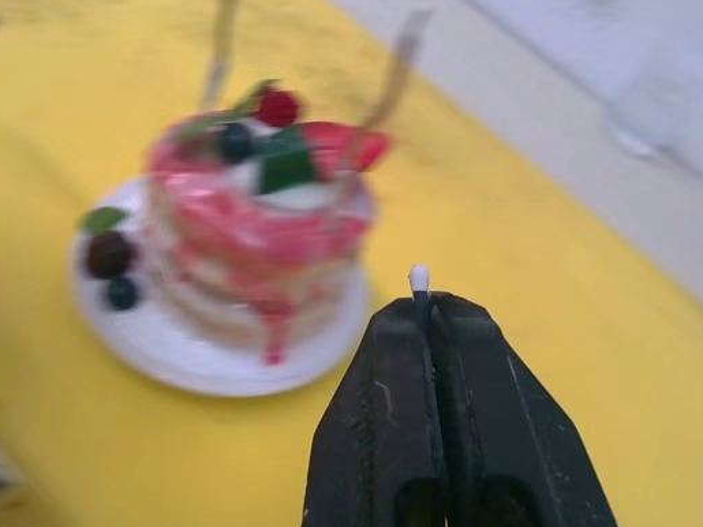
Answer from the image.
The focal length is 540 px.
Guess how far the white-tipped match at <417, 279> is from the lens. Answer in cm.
11 cm
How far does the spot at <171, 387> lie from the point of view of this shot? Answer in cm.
20 cm
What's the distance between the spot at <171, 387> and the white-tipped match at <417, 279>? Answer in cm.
13 cm
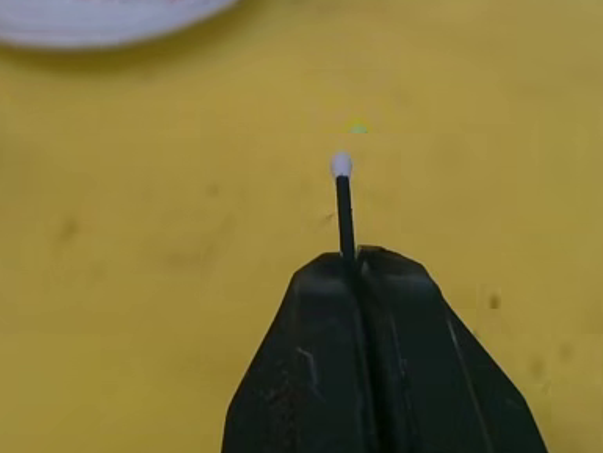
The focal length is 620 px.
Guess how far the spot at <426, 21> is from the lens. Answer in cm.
20 cm
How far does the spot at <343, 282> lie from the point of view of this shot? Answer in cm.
8 cm
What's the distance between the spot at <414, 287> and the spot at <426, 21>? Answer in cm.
14 cm
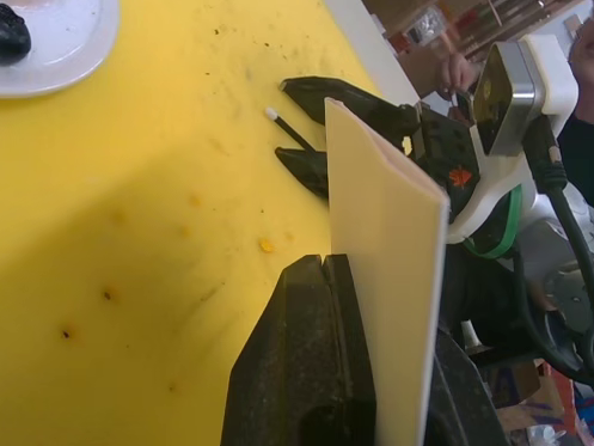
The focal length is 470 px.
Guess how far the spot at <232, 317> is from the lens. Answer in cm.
15 cm
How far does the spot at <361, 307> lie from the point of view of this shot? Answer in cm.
7 cm
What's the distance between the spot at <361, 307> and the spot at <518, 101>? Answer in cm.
16 cm
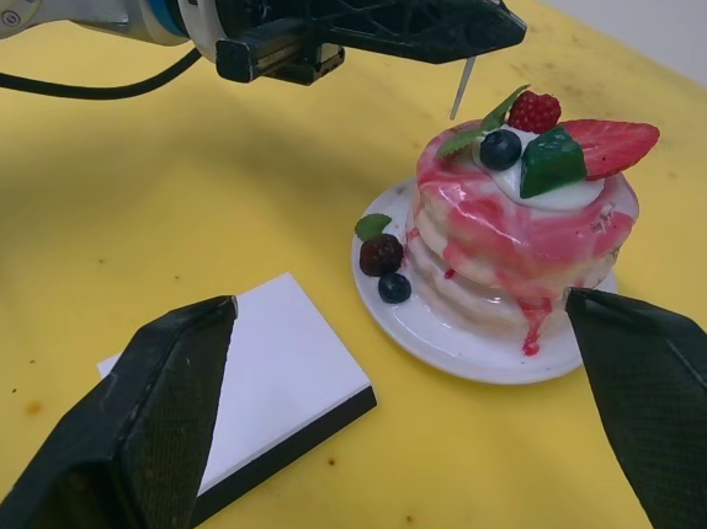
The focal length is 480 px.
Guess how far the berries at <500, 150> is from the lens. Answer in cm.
17 cm
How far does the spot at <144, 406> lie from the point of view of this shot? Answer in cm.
6 cm
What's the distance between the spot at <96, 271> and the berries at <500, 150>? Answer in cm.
18 cm
